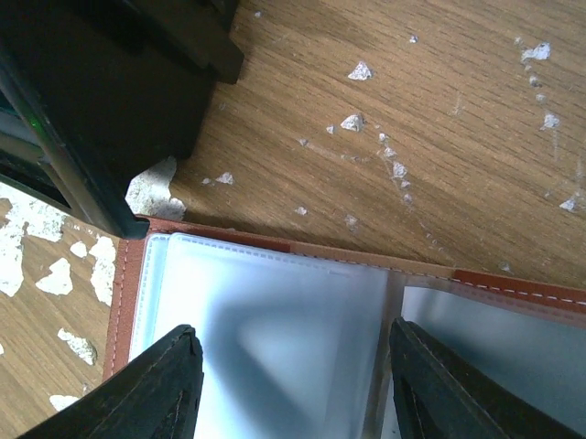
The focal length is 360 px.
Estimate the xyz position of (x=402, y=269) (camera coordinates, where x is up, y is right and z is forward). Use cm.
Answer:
(-1.3, 3.0, 9.8)

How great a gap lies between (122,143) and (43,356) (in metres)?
0.10

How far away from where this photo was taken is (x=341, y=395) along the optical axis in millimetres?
100

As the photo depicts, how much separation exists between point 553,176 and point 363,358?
6.8 cm

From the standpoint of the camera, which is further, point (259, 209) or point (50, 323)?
point (50, 323)

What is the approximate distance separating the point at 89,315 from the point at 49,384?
33 millimetres

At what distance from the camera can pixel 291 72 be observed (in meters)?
0.11

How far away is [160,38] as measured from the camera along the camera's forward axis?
0.281 ft

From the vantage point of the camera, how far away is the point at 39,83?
63 millimetres

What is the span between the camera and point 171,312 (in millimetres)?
114

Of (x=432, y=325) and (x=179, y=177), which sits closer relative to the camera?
(x=432, y=325)

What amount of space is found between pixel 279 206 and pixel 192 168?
0.03m

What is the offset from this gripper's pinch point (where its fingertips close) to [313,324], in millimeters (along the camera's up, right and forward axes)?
(4, 5, 6)

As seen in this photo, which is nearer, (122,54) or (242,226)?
(122,54)

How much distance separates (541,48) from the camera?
0.09 m

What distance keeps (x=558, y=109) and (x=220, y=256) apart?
0.326 feet

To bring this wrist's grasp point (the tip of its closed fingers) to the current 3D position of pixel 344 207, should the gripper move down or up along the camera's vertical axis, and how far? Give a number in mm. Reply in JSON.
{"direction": "up", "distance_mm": 37}

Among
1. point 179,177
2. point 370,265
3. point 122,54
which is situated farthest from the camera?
point 179,177

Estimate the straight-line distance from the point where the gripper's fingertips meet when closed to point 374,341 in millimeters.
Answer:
22

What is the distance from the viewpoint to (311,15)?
11.1 cm

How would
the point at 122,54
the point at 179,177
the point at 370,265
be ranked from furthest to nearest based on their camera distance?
the point at 179,177, the point at 370,265, the point at 122,54

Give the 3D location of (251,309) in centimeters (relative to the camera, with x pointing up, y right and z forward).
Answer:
(-2.6, -1.3, 10.6)

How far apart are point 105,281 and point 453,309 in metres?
0.12

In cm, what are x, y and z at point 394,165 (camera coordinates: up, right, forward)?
(1.6, 2.8, 10.1)

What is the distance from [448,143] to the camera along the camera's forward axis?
97 millimetres

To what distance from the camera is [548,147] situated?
3.55 inches

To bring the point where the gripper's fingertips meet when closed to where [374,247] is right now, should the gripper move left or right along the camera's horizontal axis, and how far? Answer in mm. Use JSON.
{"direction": "right", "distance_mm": 22}
